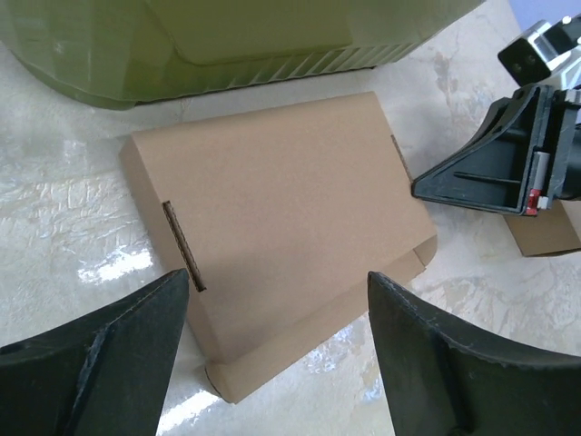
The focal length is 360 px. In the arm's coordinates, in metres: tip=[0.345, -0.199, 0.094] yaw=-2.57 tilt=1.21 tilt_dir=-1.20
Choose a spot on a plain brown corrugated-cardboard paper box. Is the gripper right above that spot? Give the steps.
Plain brown corrugated-cardboard paper box: at (279, 203)
Where the gripper would land: (238, 290)
Offset right in the image ≈ 0.021 m
Offset up in the image ≈ 0.052 m
Image right, in the arm's axes = (cos(yaw), sin(yaw)) = (cos(-2.57), sin(-2.57)) = (-0.841, -0.541)
Image up, in the arm's axes = (-sin(yaw), cos(yaw)) = (0.541, -0.841)
Move = offset right × image right + offset up × image up = 0.021 × (-0.841, -0.541) + 0.052 × (0.541, -0.841) = (0.010, -0.055) m
Goal = tip + move = (0.345, -0.199) + (0.010, -0.055) = (0.355, -0.254) m
Length of the move = √(0.010² + (-0.055)²) = 0.056 m
Lined up (within 0.02 m)? 0.056 ≥ 0.02, so no
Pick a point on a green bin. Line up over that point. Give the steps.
Green bin: at (112, 54)
Where the gripper would land: (238, 290)
Offset right in the image ≈ -0.076 m
Offset up in the image ≈ 0.093 m
Image right, in the arm's axes = (cos(yaw), sin(yaw)) = (cos(-2.57), sin(-2.57)) = (-0.841, -0.541)
Image up, in the arm's axes = (-sin(yaw), cos(yaw)) = (0.541, -0.841)
Move = offset right × image right + offset up × image up = -0.076 × (-0.841, -0.541) + 0.093 × (0.541, -0.841) = (0.114, -0.037) m
Goal = tip + move = (0.345, -0.199) + (0.114, -0.037) = (0.459, -0.236) m
Length of the move = √(0.114² + (-0.037)²) = 0.120 m
Lined up before moving (within 0.02 m)? 0.120 ≥ 0.02, so no
